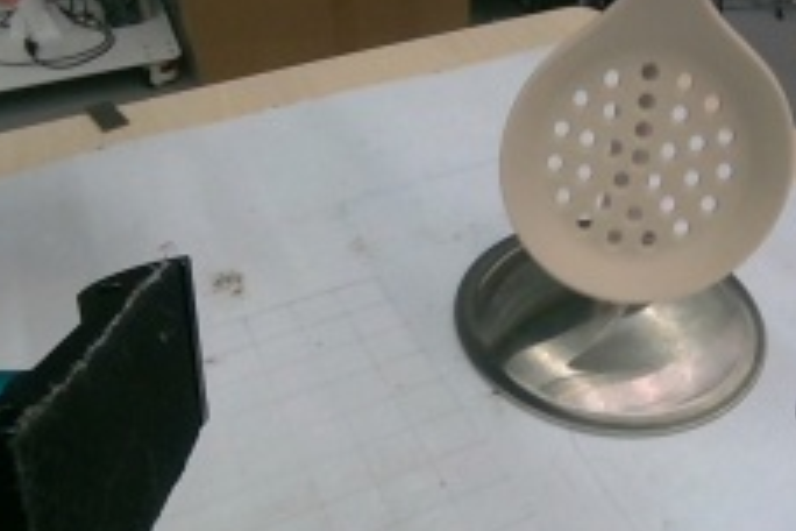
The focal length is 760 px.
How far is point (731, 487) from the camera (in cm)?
29.6
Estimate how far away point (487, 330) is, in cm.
36.3
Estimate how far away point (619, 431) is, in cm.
31.7
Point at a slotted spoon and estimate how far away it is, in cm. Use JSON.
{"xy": [647, 151], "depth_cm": 29.0}
